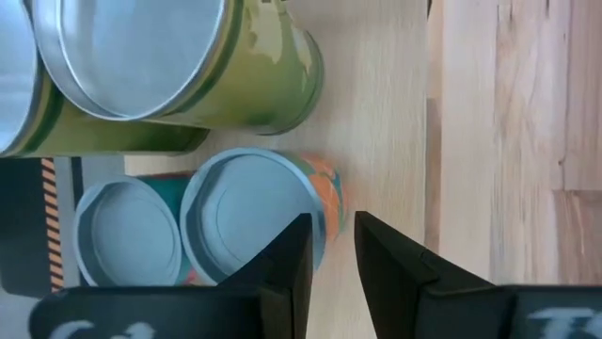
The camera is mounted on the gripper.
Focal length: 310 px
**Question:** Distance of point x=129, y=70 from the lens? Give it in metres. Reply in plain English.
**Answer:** The camera sees point x=129, y=70 at a depth of 0.082 metres.

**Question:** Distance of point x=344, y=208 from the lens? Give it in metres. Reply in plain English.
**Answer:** The camera sees point x=344, y=208 at a depth of 0.162 metres.

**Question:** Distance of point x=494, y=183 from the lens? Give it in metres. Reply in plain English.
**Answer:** The camera sees point x=494, y=183 at a depth of 0.274 metres.

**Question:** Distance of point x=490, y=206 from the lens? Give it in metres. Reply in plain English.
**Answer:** The camera sees point x=490, y=206 at a depth of 0.276 metres.

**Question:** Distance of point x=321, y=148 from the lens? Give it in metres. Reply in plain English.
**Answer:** The camera sees point x=321, y=148 at a depth of 0.168 metres.

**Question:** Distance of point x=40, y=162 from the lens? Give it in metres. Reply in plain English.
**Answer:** The camera sees point x=40, y=162 at a depth of 1.597 metres.

